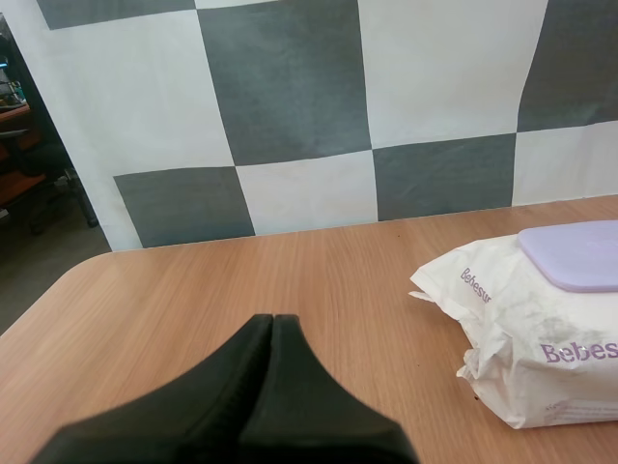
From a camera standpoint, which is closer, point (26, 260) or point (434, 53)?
point (434, 53)

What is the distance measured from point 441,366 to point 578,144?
29.8 centimetres

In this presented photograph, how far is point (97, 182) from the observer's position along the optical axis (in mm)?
448

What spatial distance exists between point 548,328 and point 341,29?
302 mm

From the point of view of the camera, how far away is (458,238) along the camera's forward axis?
0.390 m

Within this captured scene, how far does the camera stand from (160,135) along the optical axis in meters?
0.410

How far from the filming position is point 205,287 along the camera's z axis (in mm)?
385

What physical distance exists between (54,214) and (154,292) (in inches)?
94.81

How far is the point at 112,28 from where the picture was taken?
0.360 metres

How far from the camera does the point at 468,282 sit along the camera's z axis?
0.825ft

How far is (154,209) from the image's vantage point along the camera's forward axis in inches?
18.10

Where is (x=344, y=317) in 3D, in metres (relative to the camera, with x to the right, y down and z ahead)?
(0.024, 0.073, 0.317)

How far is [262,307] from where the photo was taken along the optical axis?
0.343 meters

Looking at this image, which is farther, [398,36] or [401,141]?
[401,141]

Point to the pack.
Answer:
(525, 329)

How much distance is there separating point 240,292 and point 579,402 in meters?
0.275

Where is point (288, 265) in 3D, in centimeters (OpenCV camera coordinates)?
(-2.9, 3.6, 39.6)

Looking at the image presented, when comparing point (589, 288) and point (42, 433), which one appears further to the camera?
point (42, 433)
